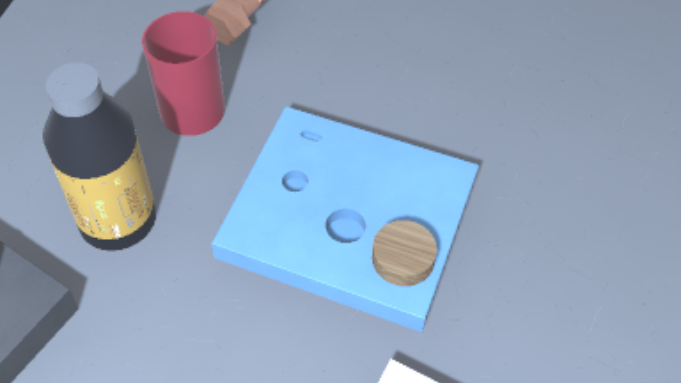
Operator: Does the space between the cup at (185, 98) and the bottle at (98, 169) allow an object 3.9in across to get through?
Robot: No.
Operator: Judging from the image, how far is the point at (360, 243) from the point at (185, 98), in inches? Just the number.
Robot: 6.3
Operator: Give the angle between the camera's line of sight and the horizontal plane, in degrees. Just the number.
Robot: 56
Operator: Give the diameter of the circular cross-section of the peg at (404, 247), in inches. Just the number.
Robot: 1.6
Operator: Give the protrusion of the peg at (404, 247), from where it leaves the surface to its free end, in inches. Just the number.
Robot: 0.5
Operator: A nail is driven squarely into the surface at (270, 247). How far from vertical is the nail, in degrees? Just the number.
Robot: 0
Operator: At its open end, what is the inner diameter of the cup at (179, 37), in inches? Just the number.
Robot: 1.9
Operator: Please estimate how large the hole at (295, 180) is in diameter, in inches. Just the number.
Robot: 0.7
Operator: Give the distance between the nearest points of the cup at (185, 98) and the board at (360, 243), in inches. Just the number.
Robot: 1.8
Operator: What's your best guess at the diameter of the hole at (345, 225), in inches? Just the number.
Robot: 1.0
